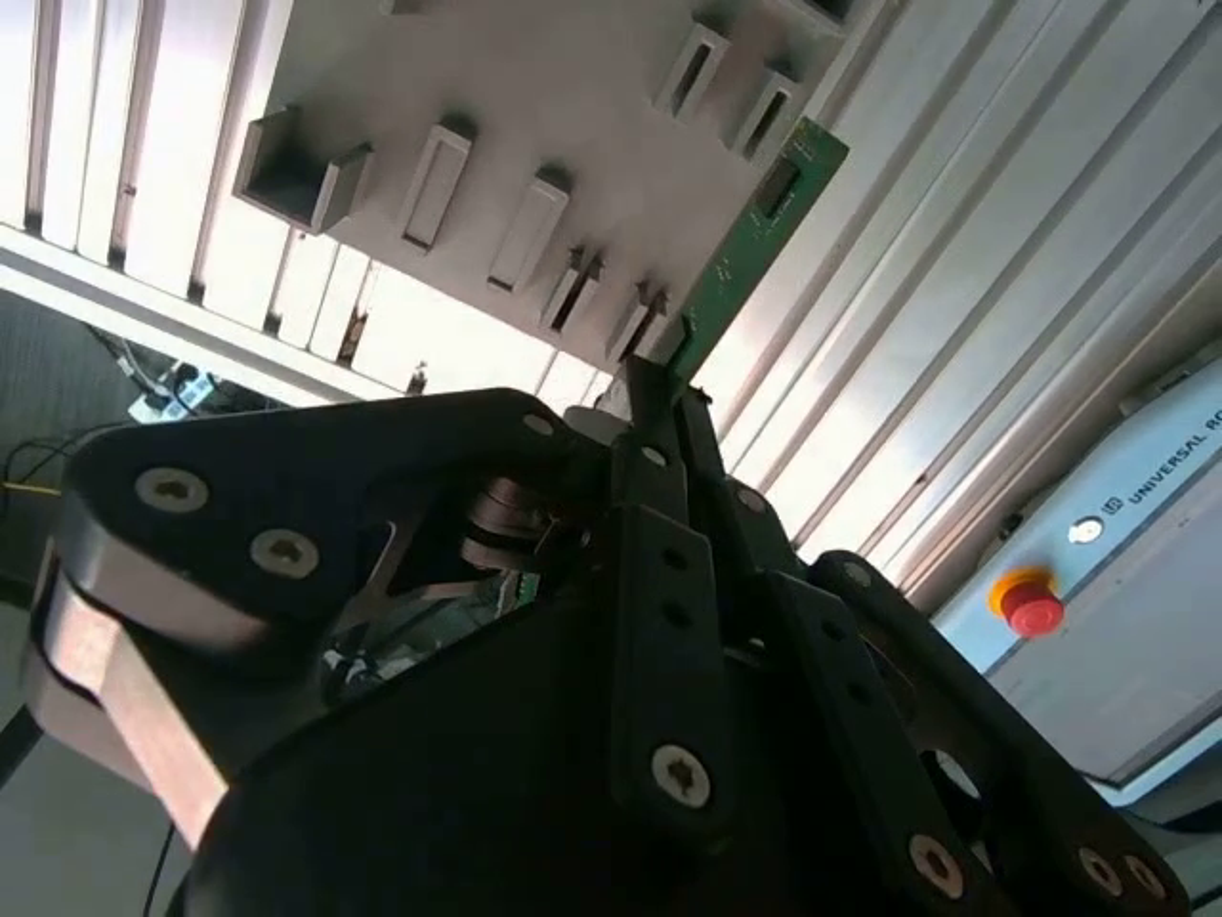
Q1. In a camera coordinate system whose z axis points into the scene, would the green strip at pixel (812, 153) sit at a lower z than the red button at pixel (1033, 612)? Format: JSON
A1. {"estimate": "yes"}

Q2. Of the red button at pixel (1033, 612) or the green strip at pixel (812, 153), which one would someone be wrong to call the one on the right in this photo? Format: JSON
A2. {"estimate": "the green strip"}

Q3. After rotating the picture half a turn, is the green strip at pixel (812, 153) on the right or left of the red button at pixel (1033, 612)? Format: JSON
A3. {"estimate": "right"}

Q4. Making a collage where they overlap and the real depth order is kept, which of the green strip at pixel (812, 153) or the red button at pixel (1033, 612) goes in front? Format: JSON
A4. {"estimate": "the green strip"}

